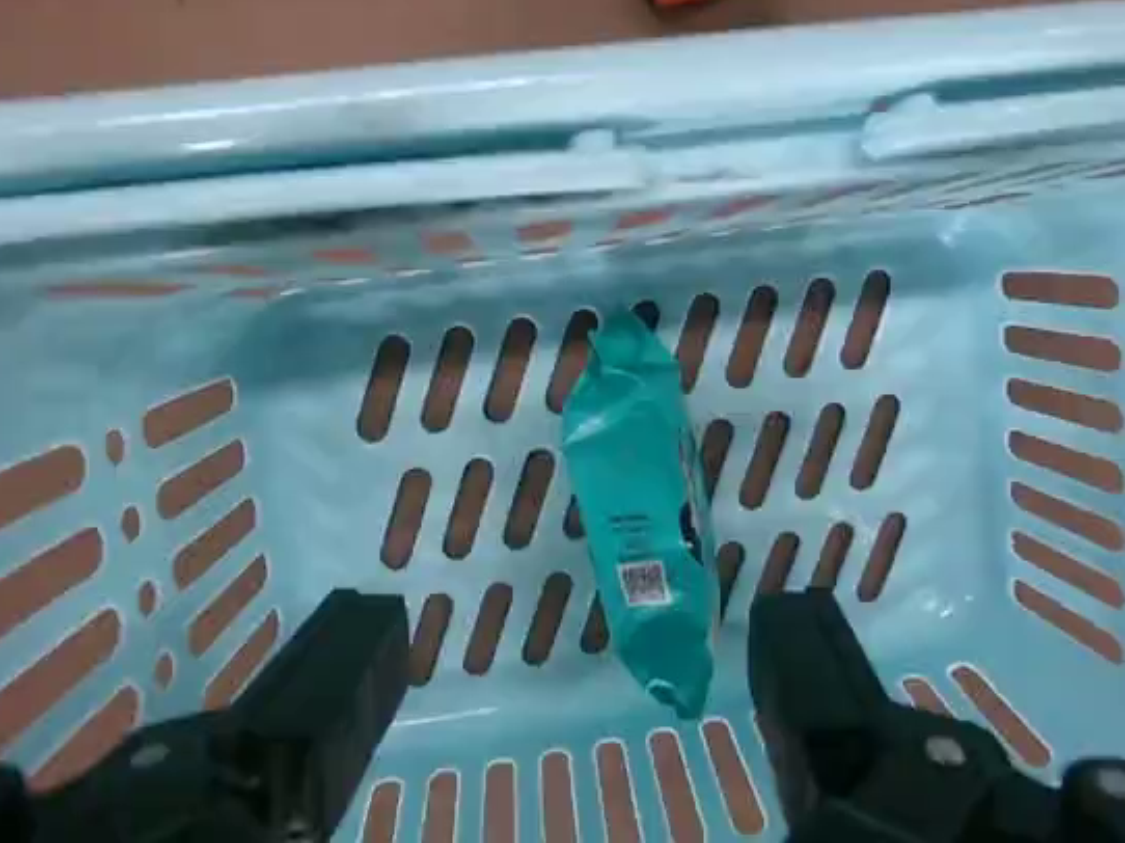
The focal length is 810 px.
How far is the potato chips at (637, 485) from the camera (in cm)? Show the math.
True size: about 12.9 cm
Edges: (601, 329), (691, 719)
Size in pixels = sqrt((691 - 601)^2 + (719 - 329)^2) = 400 px
Depth = focal length * true size / size in pixels = 810 * 12.9 / 400 = 26.1 cm
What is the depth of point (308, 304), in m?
0.267
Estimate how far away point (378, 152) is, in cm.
9.9
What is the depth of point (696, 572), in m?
0.249
